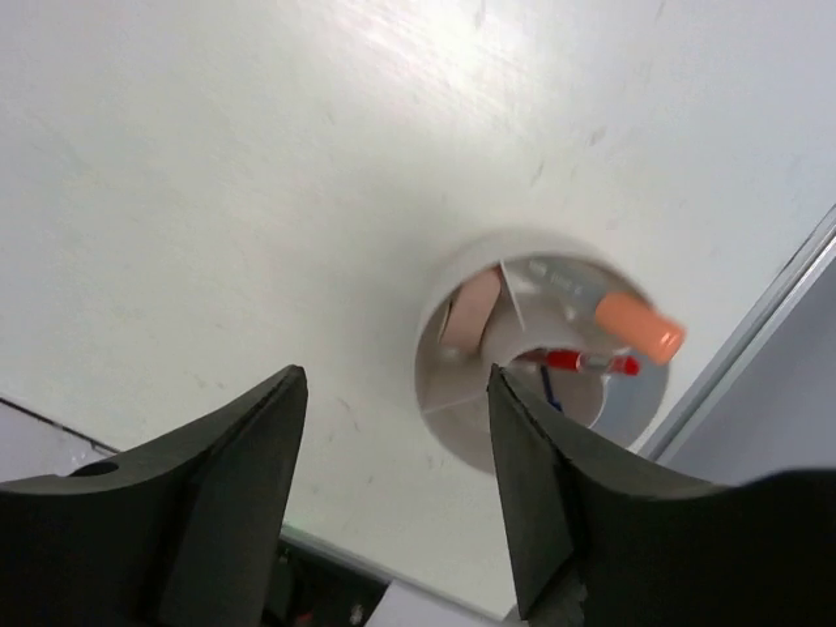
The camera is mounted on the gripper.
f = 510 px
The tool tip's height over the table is 23.2 cm.
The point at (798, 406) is 2.7 cm above the table.
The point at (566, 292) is 7.4 cm above the table.
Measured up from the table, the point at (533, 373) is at 8.6 cm.
